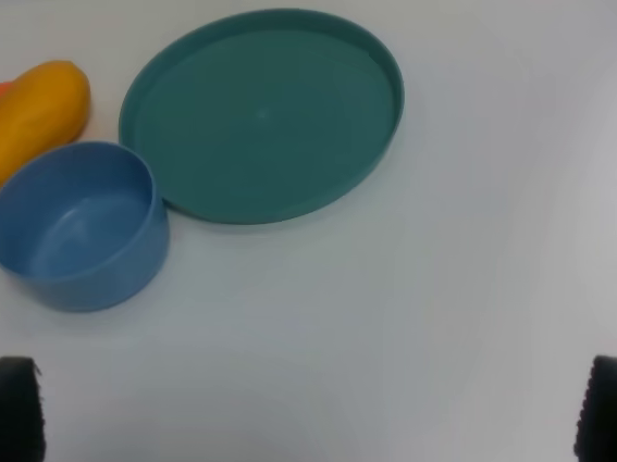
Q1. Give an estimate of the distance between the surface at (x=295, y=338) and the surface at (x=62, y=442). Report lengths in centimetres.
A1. about 15.2 cm

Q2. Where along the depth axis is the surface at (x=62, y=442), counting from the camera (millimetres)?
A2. about 395 mm

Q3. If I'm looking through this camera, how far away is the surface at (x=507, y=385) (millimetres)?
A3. about 395 mm

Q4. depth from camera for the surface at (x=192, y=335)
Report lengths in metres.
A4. about 0.432 m

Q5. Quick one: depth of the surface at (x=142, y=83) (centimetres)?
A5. about 56.8 cm

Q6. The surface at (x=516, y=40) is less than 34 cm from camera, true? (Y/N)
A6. N

